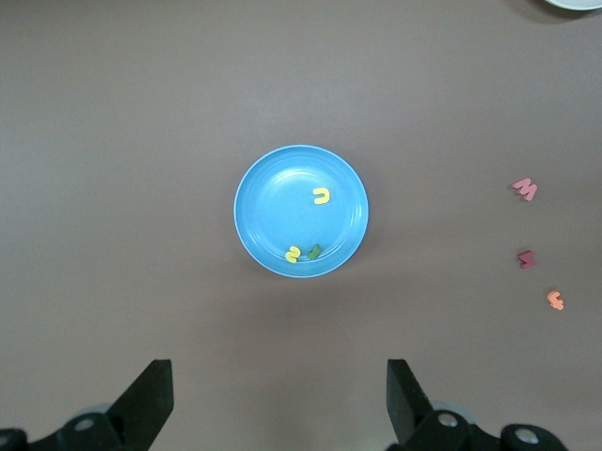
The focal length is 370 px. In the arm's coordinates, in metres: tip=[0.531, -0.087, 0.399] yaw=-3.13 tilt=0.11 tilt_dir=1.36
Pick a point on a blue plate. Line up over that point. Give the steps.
Blue plate: at (280, 216)
Spot straight below the gripper: (303, 218)
Offset right in the image ≈ -0.035 m
Offset up in the image ≈ 0.003 m
Image right, in the arm's axes = (cos(yaw), sin(yaw)) = (cos(-3.13), sin(-3.13)) = (-1.000, -0.012)
Image up, in the arm's axes = (-sin(yaw), cos(yaw)) = (0.012, -1.000)
Move = offset right × image right + offset up × image up = -0.035 × (-1.000, -0.012) + 0.003 × (0.012, -1.000) = (0.035, -0.003) m
New position = tip + move = (0.531, -0.087) + (0.035, -0.003) = (0.566, -0.090) m
Length of the move = √(0.035² + (-0.003)²) = 0.035 m
Lined up before the move (within 0.02 m)? 0.035 ≥ 0.02, so no
